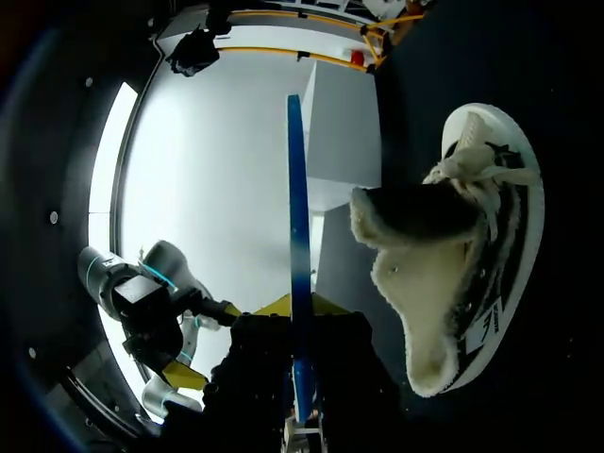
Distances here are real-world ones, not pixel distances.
From the point at (350, 115) to the point at (182, 86) it is 80.2 inches.
From the point at (366, 68) to the point at (179, 79) it is 71.1 inches.
From the point at (408, 115) to the point at (188, 131) it is 69.5 inches.
